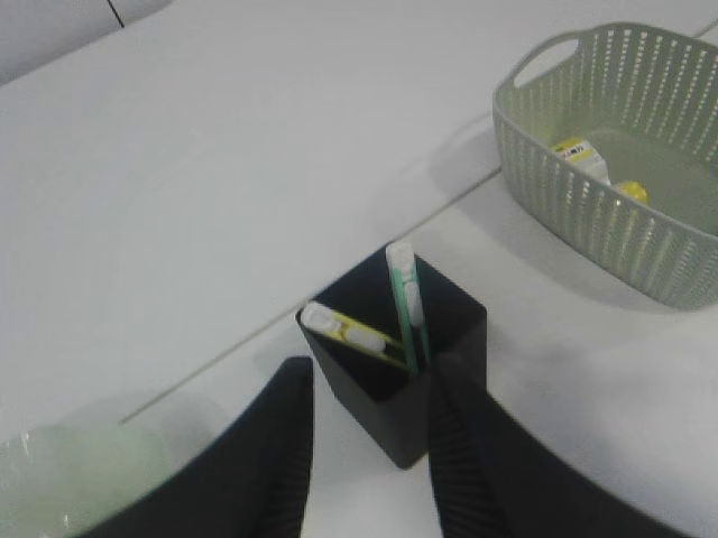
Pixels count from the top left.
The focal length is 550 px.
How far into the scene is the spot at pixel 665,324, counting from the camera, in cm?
It's 36.2 cm away.
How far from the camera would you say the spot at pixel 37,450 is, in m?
The spot at pixel 37,450 sits about 0.338 m away.
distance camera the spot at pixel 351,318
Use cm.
Roughly 33.0 cm from the viewpoint.
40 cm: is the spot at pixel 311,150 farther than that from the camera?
Yep
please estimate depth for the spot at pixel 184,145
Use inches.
Estimated at 23.0 in.
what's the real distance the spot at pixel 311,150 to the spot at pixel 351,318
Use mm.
They're about 258 mm apart.
